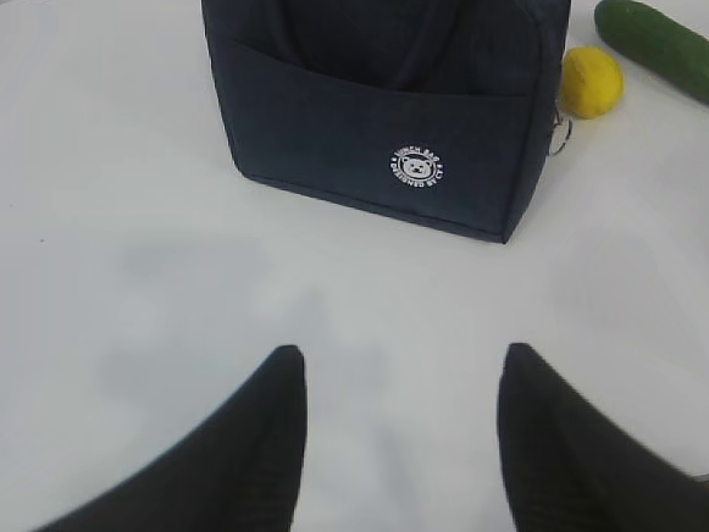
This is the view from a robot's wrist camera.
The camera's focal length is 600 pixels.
Distance from the fingertips to the lunch bag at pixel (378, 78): 26.1 cm.
The along-axis distance from the fingertips to the lemon works out to 39.5 cm.
To aim the arm at the lemon, jog it 15.6 cm right and 1.0 cm up.
